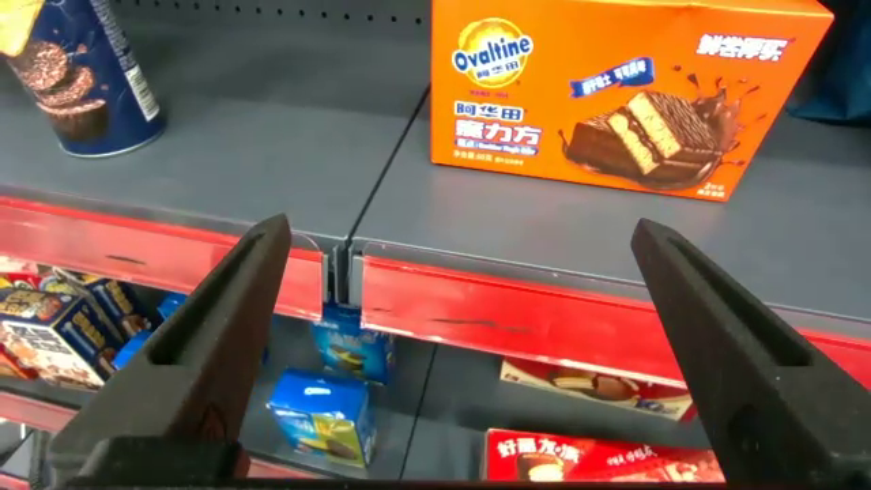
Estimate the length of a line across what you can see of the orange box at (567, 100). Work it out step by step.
True size ≈ 17.6 cm
Edges: (430, 100), (785, 100)
Apparent size = 785 − 430 = 355 px
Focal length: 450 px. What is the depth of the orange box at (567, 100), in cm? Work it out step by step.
Distance from the camera = focal length × true size ÷ apparent size = 450 × 17.6 ÷ 355 = 22.3 cm
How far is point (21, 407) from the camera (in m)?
0.558
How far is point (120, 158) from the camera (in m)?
0.296
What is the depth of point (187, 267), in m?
0.267
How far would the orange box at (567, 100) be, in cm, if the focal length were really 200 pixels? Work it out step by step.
Distance from the camera = focal length × true size ÷ apparent size = 200 × 17.6 ÷ 355 = 9.9 cm
